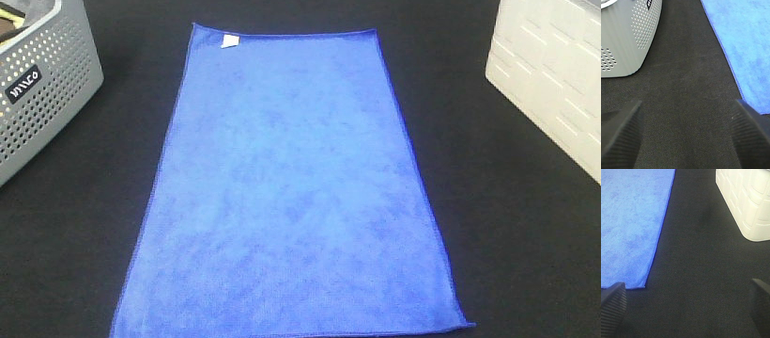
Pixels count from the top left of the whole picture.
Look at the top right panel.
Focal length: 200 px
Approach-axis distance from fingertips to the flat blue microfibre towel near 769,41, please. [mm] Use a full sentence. Looking down the gripper's axis, the fingertips are behind the flat blue microfibre towel near 769,41 by 381 millimeters.
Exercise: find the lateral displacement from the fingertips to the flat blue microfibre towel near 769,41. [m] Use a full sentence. Compared with the fingertips, the flat blue microfibre towel near 769,41 sits off to the side by 0.210 meters to the right.
